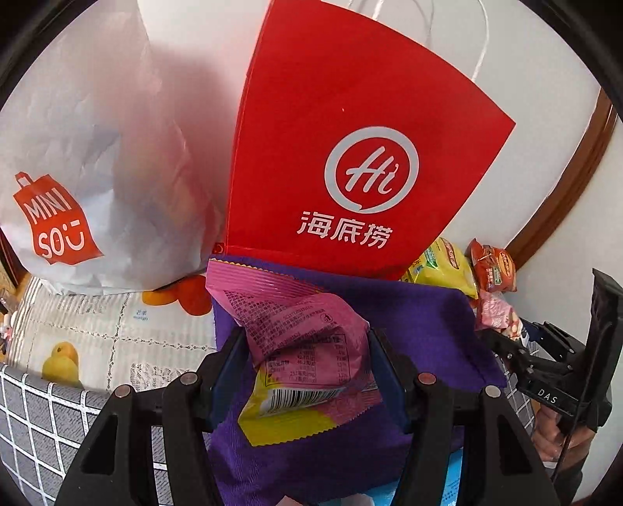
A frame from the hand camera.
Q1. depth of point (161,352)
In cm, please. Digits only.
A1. 18.0

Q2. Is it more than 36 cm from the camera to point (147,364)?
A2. No

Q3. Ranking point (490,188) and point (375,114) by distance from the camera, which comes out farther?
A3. point (490,188)

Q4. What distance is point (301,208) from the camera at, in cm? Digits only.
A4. 20.2

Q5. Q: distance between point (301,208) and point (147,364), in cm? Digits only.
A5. 19.8

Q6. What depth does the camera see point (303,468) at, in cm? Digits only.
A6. 13.2

